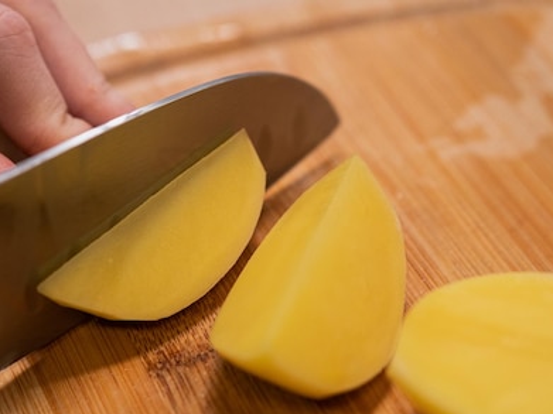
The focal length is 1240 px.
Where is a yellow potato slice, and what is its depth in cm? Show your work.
Pixel: (321, 290)
Endpoints: (276, 383), (375, 180)
Size in the image = sqrt((375 - 276)**2 + (383 - 180)**2) = 226 px
True size ~ 5.5 cm
Distance = focal length * true size / size in the image = 1240 * 5.5 / 226 = 30.2 cm
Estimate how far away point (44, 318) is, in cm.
31.6
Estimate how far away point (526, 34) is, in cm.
41.0
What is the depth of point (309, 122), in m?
0.361
